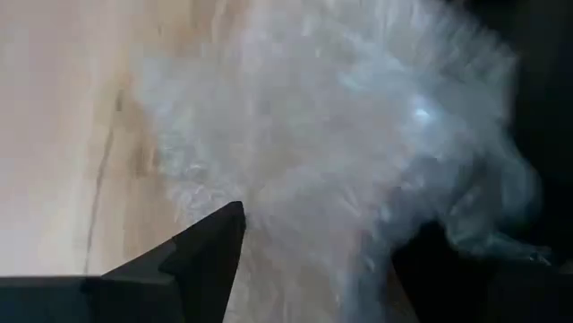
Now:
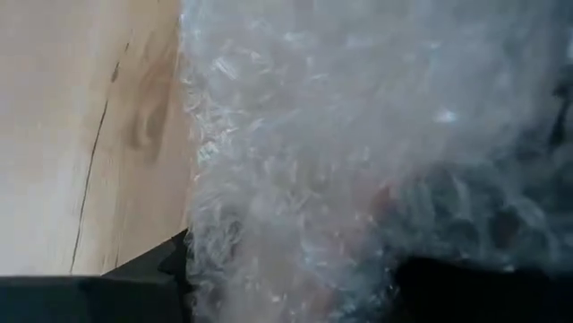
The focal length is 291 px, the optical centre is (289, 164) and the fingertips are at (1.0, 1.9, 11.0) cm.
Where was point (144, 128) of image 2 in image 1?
[150, 156]
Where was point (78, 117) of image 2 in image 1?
[85, 147]
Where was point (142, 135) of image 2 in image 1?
[149, 163]
